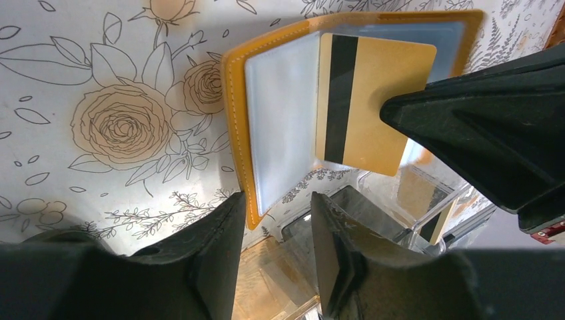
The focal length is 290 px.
Forward gap along the gripper's pointing direction between gripper tips and the card holder at (x=271, y=171)? Report lengths in centimetres. A rough figure will do.
2

